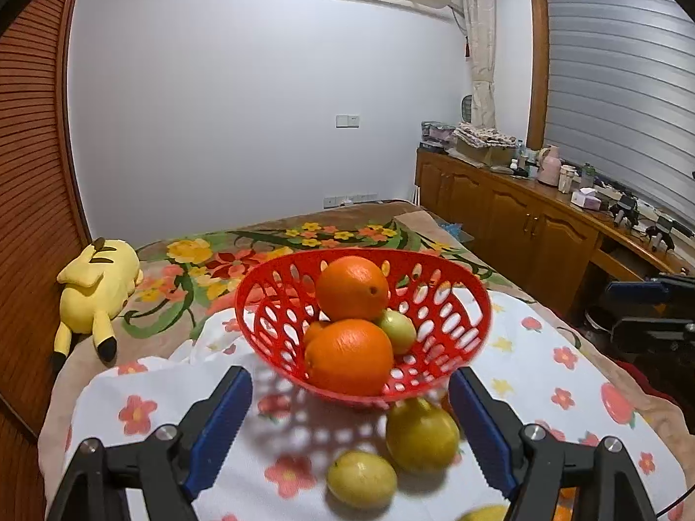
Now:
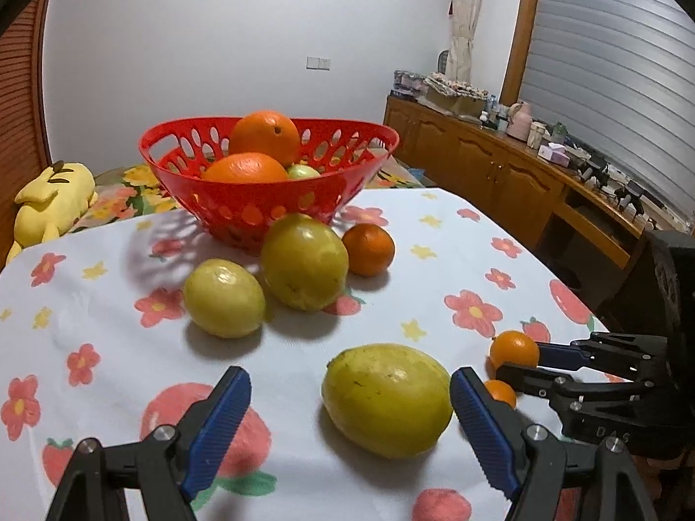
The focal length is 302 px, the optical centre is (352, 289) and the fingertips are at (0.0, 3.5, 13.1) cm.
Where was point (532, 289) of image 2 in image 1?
[587, 401]
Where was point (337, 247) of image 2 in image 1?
[455, 433]
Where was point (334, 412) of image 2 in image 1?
out of view
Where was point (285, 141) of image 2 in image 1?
[381, 301]
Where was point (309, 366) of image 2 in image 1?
[431, 517]
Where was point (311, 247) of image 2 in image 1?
[437, 440]
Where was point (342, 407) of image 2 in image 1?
out of view
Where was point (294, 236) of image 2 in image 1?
[421, 431]
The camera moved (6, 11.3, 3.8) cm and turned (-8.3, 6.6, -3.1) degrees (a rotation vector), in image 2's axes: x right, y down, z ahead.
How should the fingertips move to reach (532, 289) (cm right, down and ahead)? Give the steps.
Same point in image 1: (587, 401)
Lens distortion: too large to triangulate
Estimated depth ≈ 28.7 cm
Right of the camera ≈ 19.6 cm
Down from the camera ≈ 0.0 cm
From the fingertips = (right, down, depth) - fingertips = (19.6, 0.0, 28.7) - (0.0, 3.5, 13.1) = (19.6, -3.5, 15.6) cm
Between the fingers? no
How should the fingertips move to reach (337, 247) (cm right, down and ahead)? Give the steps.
Same point in image 1: (455, 433)
Lens distortion: too large to triangulate
Estimated depth ≈ 19.4 cm
Right of the camera = (x - centre x) * depth / focal length = (337 - 352) * 19.4 / 302 = -1.0 cm
Down from the camera = (y - centre y) * depth / focal length = (247 - 289) * 19.4 / 302 = -2.7 cm
From the fingertips = (right, down, depth) - fingertips = (-1.0, -2.7, 19.4) - (0.0, 3.5, 13.1) = (-1.0, -6.2, 6.3) cm
Between the fingers? no
